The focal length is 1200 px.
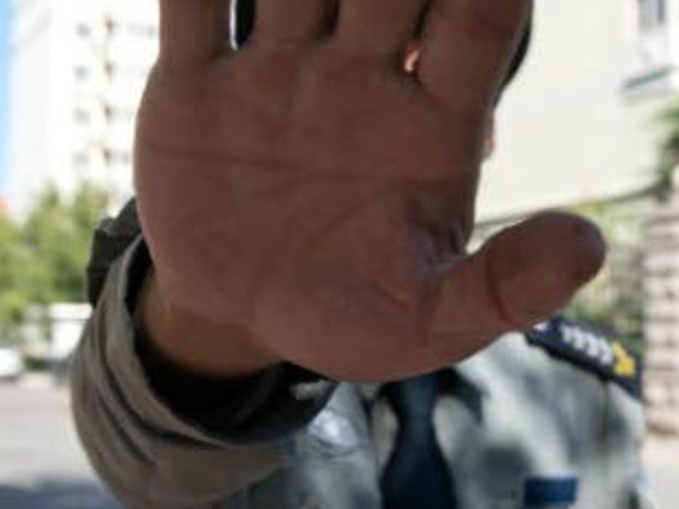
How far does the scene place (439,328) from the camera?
933mm

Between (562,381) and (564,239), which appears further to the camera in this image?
(562,381)

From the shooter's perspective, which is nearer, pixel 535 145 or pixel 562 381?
pixel 562 381

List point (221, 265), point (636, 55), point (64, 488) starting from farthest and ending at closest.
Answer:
1. point (636, 55)
2. point (64, 488)
3. point (221, 265)

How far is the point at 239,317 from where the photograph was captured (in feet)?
3.42

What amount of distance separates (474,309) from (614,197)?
22319mm

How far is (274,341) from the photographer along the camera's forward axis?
1.03 metres

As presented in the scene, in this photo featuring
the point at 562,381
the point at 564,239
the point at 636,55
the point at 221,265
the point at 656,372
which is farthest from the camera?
the point at 636,55

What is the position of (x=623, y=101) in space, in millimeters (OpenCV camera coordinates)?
(5666, -3063, 24499)

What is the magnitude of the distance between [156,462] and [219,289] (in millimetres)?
232

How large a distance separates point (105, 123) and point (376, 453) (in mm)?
1417

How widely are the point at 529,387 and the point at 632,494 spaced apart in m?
0.22

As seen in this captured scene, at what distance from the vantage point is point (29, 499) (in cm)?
975

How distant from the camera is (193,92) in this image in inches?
39.1

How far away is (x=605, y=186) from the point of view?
25.1 m

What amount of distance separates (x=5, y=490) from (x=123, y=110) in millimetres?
8359

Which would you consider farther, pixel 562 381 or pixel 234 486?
pixel 562 381

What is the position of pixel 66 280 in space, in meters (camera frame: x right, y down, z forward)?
(-8.20, 0.79, 35.79)

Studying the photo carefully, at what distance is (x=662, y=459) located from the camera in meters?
13.1

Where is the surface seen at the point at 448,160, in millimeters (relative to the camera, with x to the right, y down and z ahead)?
(88, -76, 986)

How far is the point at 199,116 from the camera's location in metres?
0.99

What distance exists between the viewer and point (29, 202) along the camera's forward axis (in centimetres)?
3137

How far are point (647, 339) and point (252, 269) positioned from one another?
15.6 m
